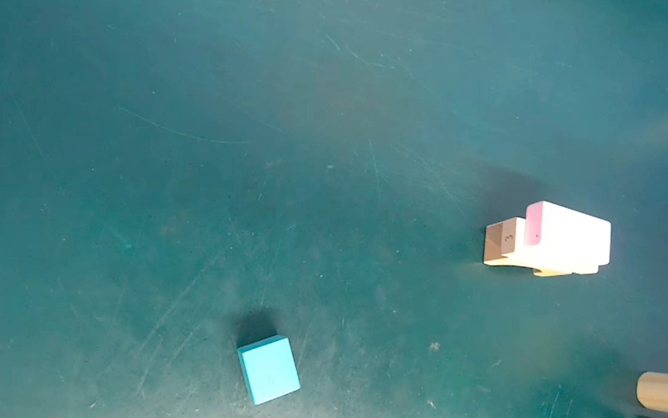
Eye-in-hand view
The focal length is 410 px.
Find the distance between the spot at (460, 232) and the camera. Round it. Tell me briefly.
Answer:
Relative to the camera, the spot at (460, 232) sits at a depth of 33 centimetres.
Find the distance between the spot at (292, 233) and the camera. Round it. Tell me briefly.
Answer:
Relative to the camera, the spot at (292, 233) sits at a depth of 29 centimetres.
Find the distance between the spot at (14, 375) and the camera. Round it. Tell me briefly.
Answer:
Relative to the camera, the spot at (14, 375) sits at a depth of 21 centimetres.
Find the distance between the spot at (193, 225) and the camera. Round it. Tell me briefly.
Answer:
Relative to the camera, the spot at (193, 225) sits at a depth of 26 centimetres.
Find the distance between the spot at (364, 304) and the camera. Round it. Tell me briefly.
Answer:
Relative to the camera, the spot at (364, 304) sits at a depth of 29 centimetres.
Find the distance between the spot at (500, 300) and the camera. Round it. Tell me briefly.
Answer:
Relative to the camera, the spot at (500, 300) sits at a depth of 34 centimetres.
